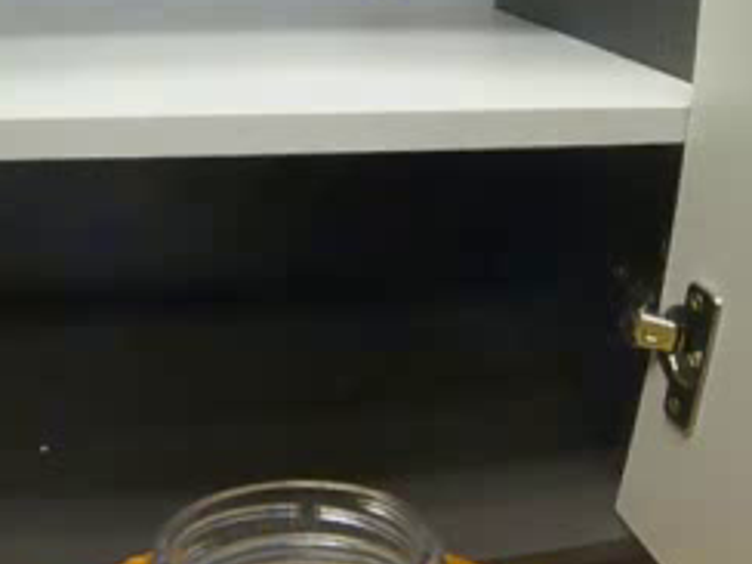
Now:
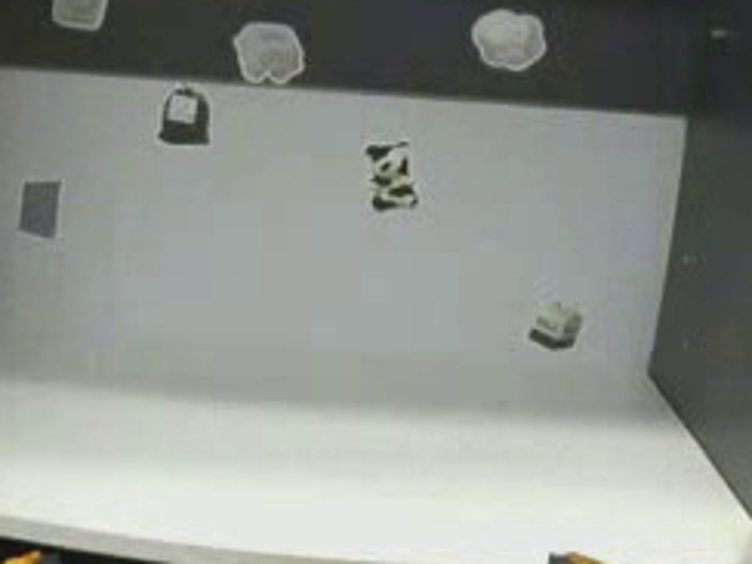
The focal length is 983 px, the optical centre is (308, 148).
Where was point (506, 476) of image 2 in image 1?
[347, 61]
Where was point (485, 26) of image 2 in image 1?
out of view
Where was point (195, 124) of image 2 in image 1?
out of view
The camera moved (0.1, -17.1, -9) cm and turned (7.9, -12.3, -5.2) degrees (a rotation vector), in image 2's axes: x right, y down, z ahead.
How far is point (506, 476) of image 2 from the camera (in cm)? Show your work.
Match in image 1: (347, 61)
Lens distortion: too large to triangulate
Depth by eye ~ 47.5 cm
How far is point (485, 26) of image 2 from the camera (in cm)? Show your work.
Match in image 1: out of view, so can't triangulate
Depth by eye ~ 61.3 cm
